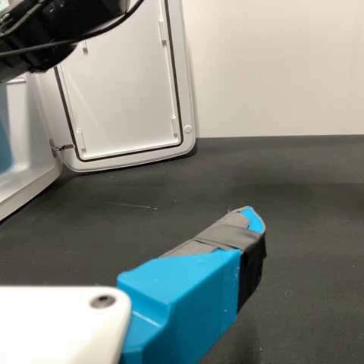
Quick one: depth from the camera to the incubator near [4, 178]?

627 mm

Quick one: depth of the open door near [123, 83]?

652 mm

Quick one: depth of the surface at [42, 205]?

569 mm

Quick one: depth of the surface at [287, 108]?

755 mm

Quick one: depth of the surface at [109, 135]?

681 mm

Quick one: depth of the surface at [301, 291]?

321 mm

